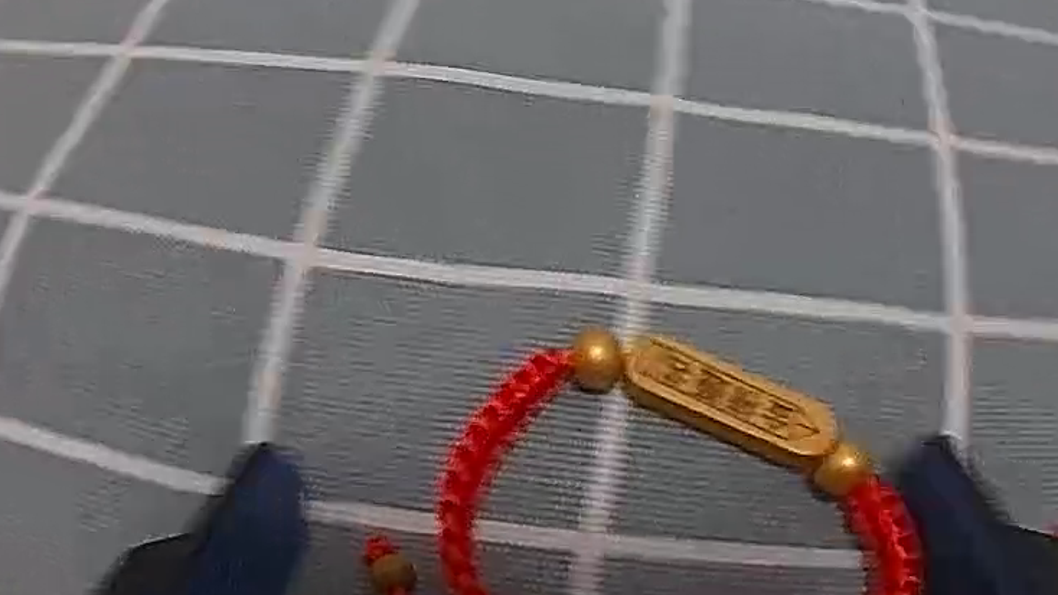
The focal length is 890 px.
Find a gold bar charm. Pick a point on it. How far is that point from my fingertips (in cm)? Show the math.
Where the fingertips would meet: at (596, 466), depth ~ 13.1 cm
Gold bar charm: at (695, 391), depth ~ 11.4 cm
Ahead = object depth - fingertip depth = 11.4 - 13.1 = -1.7 cm
Right of the fingertips ~ 1.3 cm
Down from the fingertips ~ -1.5 cm
Total distance = sqrt(ahead**2 + right**2 + down**2) = sqrt((-1.7)**2 + 1.3**2 + (-1.5)**2) = 2.6 cm
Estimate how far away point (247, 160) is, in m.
0.134
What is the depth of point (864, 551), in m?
0.105
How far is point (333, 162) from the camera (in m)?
0.135
